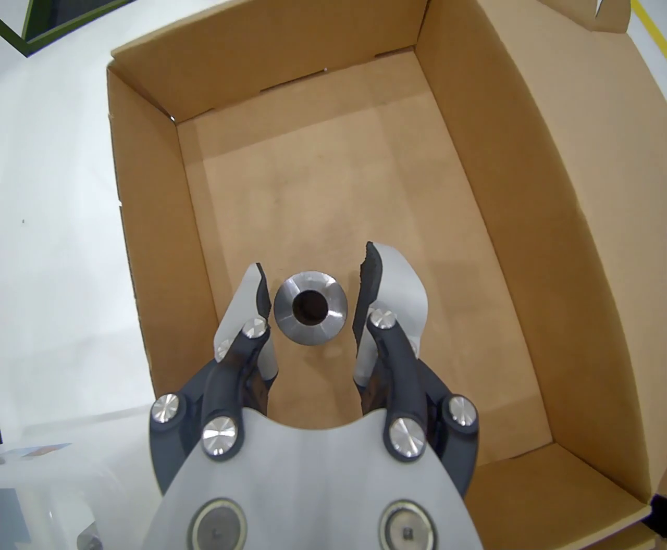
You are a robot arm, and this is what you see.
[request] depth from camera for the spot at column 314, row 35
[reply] The depth is 16.2 cm.
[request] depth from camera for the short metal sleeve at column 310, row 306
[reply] The depth is 13.0 cm.
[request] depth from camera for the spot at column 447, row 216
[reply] The depth is 17.2 cm.
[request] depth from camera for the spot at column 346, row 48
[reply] The depth is 17.6 cm.
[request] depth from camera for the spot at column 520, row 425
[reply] The depth is 15.4 cm.
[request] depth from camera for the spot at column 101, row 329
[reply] The depth is 19.2 cm.
